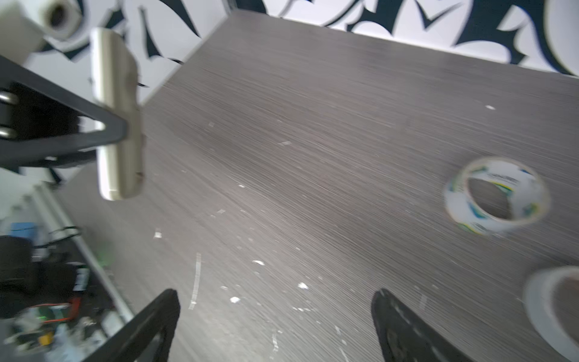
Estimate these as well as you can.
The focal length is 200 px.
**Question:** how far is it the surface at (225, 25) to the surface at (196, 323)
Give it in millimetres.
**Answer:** 738 mm

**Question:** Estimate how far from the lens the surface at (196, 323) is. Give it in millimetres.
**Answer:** 305 mm

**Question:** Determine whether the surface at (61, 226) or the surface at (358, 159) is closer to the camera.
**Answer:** The surface at (358, 159)

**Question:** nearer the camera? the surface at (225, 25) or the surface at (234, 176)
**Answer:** The surface at (234, 176)

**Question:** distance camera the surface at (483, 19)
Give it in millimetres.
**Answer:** 376 mm

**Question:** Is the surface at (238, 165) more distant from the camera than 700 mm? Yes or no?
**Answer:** No

